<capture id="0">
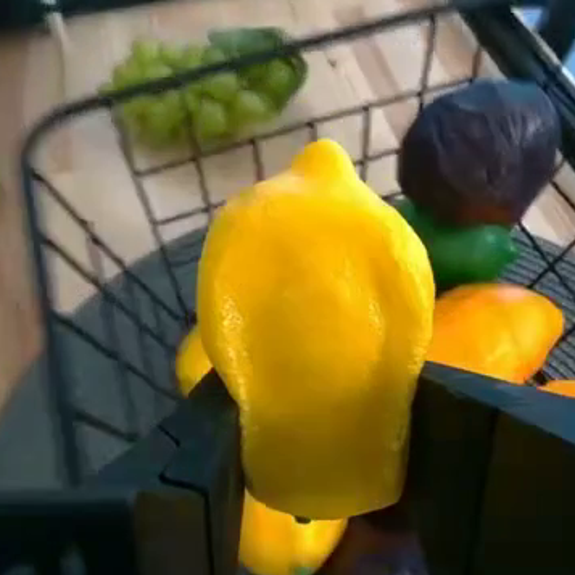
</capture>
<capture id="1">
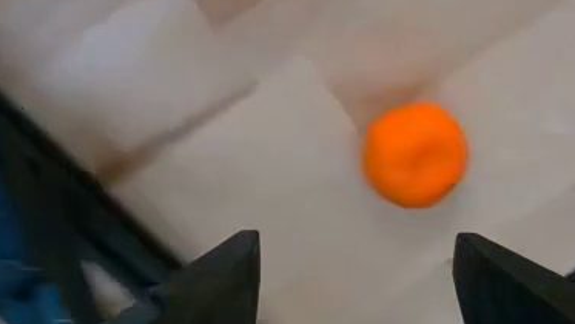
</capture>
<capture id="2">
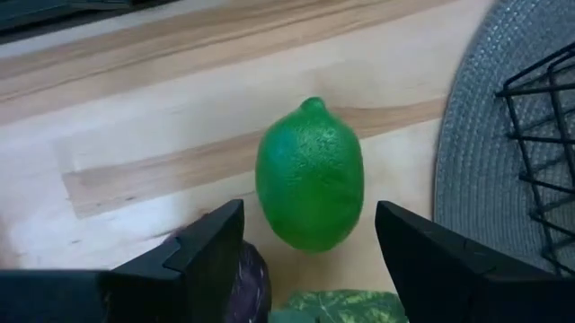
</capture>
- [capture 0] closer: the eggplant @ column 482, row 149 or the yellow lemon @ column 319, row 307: The yellow lemon.
